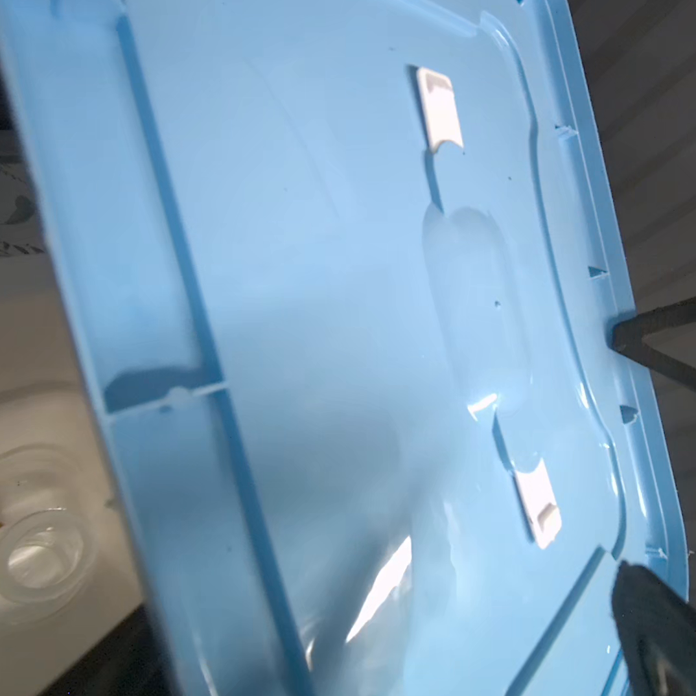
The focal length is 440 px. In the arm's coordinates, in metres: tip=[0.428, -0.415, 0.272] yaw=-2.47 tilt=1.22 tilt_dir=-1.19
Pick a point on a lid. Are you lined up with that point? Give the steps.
Lid: at (380, 424)
Spot straight below the gripper: (364, 606)
Gap right in the picture ~ -0.006 m, after correcting for the viewing angle (in raw pixels, the point is right of the landing spot)
Gap up in the picture ~ 0.038 m
Picture right, in the arm's axes = (cos(yaw), sin(yaw)) = (cos(-2.47), sin(-2.47)) = (-0.783, -0.622)
Picture up, in the arm's axes = (-sin(yaw), cos(yaw)) = (0.622, -0.783)
Move = gap right * picture right + gap up * picture up = -0.006 * (-0.783, -0.622) + 0.038 * (0.622, -0.783) = (0.028, -0.026) m
Target = tip + move = (0.428, -0.415) + (0.028, -0.026) = (0.456, -0.441) m
Distance to move = sqrt(0.028**2 + (-0.026)**2) = 0.038 m
Lined up (within 0.02 m)? 0.038 >= 0.02, so no
